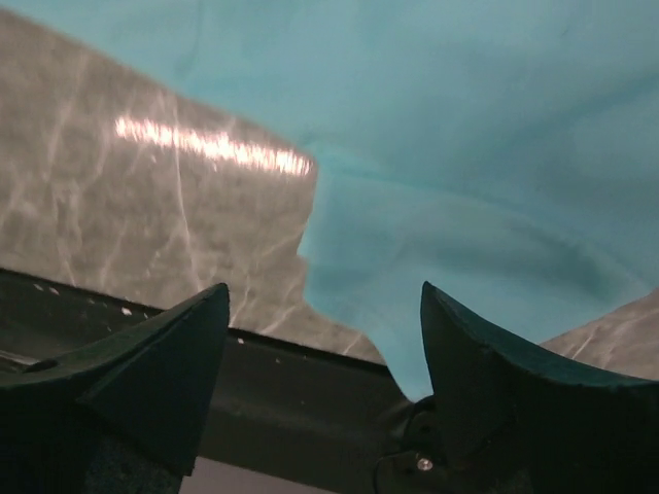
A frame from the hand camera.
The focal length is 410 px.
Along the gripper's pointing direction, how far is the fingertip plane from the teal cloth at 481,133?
Approx. 8.3 cm
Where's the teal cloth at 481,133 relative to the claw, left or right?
Right
